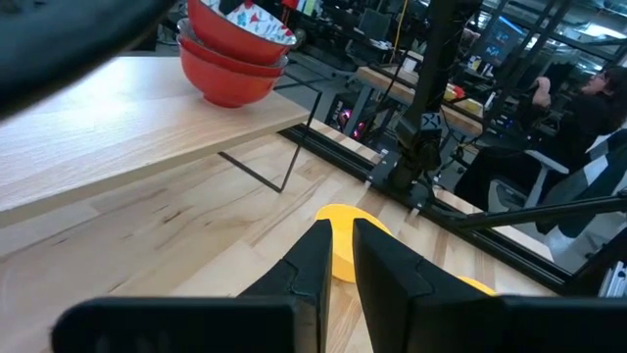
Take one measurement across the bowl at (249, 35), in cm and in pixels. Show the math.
True span ~ 10.4 cm
Opposite edges: (189, 15), (293, 44)
Apparent span = sqrt((293 - 189)**2 + (44 - 15)**2) = 108 px
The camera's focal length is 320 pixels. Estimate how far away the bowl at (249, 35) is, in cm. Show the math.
Depth = focal length * true span / apparent span = 320 * 10.4 / 108 = 30.8 cm
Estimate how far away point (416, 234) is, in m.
0.57
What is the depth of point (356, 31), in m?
4.46
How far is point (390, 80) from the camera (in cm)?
188.3
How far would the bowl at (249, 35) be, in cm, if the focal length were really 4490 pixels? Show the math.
Depth = focal length * true span / apparent span = 4490 * 10.4 / 108 = 432.4 cm
